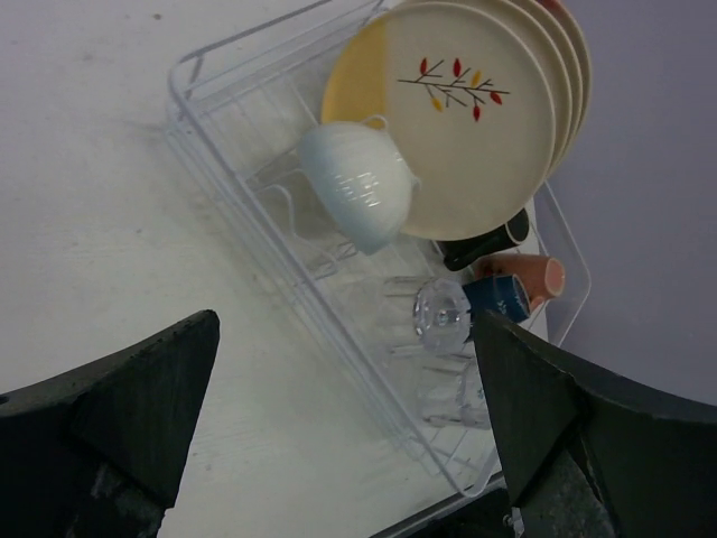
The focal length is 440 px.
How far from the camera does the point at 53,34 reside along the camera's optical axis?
12.32 inches

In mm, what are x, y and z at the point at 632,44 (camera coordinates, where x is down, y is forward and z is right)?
(-319, 603, 372)

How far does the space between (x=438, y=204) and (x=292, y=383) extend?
0.709 feet

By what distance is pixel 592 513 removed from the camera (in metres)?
0.076

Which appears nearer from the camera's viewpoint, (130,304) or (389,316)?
(130,304)

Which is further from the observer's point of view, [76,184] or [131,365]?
[76,184]

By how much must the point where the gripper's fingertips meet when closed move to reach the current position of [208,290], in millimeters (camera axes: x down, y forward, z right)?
(-9, 215, -123)

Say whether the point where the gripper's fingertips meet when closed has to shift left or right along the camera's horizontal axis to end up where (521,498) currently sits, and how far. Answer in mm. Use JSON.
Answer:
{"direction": "right", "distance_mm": 47}

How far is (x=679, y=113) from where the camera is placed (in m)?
0.563

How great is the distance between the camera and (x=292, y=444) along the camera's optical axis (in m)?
0.395

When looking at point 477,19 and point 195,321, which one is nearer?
point 195,321

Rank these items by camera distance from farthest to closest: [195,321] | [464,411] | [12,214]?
1. [464,411]
2. [12,214]
3. [195,321]

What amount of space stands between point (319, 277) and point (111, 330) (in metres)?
0.182

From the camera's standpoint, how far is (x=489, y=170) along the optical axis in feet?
1.255

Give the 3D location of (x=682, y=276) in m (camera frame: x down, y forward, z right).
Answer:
(0.005, 0.568, 0.417)

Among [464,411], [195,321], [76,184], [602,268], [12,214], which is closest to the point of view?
[195,321]

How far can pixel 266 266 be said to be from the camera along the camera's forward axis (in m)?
0.395

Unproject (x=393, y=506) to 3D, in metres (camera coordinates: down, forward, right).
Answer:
(0.246, 0.457, 0.030)

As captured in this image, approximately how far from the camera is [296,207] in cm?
42.0

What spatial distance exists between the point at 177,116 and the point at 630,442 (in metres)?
0.388

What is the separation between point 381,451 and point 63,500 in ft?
1.344

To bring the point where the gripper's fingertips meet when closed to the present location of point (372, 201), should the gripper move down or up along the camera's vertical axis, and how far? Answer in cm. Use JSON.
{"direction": "up", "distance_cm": 7.8}

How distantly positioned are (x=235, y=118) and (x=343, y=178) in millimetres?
144

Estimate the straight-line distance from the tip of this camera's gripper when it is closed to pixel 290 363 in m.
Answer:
0.267

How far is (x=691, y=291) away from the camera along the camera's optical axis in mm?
560

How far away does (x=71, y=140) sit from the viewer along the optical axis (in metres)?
0.313

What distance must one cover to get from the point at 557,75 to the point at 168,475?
0.373 metres
